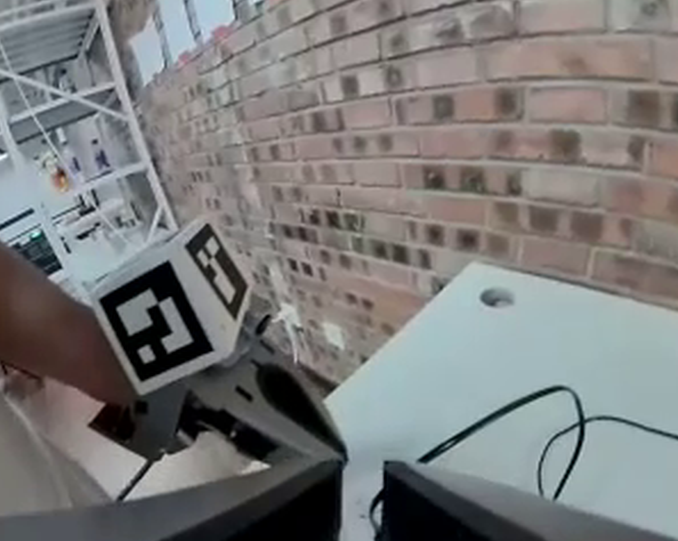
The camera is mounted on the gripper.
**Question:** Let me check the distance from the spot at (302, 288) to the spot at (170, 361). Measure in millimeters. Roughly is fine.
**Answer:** Around 1002 millimetres

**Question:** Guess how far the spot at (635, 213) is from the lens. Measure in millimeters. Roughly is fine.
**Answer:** Around 384 millimetres

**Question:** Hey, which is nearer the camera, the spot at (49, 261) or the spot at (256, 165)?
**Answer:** The spot at (256, 165)

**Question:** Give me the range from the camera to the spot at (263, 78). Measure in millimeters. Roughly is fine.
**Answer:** Around 814 millimetres

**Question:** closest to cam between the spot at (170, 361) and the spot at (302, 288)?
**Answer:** The spot at (170, 361)

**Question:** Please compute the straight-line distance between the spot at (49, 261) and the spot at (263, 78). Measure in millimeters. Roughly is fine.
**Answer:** Around 3274 millimetres

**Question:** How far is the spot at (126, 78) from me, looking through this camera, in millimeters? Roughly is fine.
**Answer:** Around 1497 millimetres

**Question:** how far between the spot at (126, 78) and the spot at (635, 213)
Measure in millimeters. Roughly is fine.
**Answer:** Around 2059 millimetres

